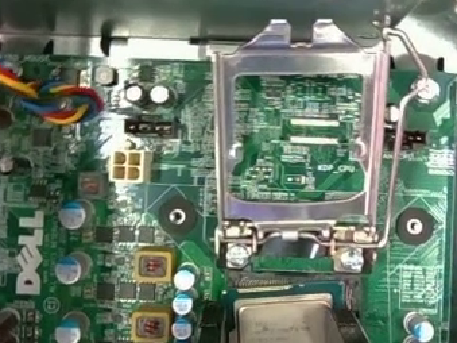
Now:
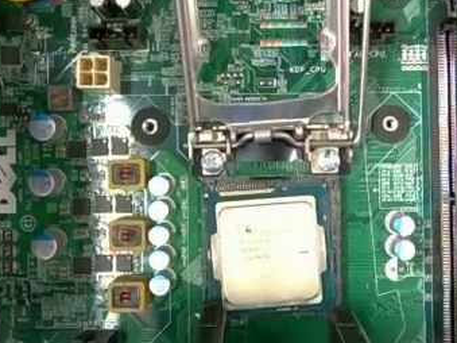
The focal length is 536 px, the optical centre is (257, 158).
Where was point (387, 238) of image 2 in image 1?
[405, 338]
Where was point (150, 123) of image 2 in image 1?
[177, 213]
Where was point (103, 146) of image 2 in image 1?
[129, 233]
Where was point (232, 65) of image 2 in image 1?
[262, 160]
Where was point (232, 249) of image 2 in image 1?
out of view
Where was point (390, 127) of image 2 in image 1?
[413, 230]
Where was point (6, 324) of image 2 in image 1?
out of view
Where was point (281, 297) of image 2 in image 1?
out of view
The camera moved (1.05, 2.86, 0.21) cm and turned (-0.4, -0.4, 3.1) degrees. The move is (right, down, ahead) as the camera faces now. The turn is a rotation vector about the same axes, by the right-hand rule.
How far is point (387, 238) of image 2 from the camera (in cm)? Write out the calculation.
In image 1: (405, 338)
Lens distortion: small
Corrected for the turn = (405, 338) rotated by (0.4, 0.4, -3.1) degrees = (418, 326)
Shift in y = 326 − 238 = 88 px
Pixels from centre = 326 − 158 = 168 px
Depth = (focal length × move down − pixels from centre × move ahead) ÷ shift = (536 × 2.86 − 168 × 0.21) ÷ 88 = (1532.96 − 35.28) ÷ 88 = 1497.68 ÷ 88 = 17.0 cm
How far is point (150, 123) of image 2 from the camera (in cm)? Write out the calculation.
In image 1: (177, 213)
Lens distortion: small
Corrected for the turn = (177, 213) rotated by (0.4, 0.4, -3.1) degrees = (184, 213)
Shift in y = 213 − 123 = 90 px
Pixels from centre = 213 − 158 = 55 px
Depth = (focal length × move down − pixels from centre × move ahead) ÷ shift = (536 × 2.86 − 55 × 0.21) ÷ 90 = (1532.96 − 11.55) ÷ 90 = 1521.41 ÷ 90 = 16.9 cm
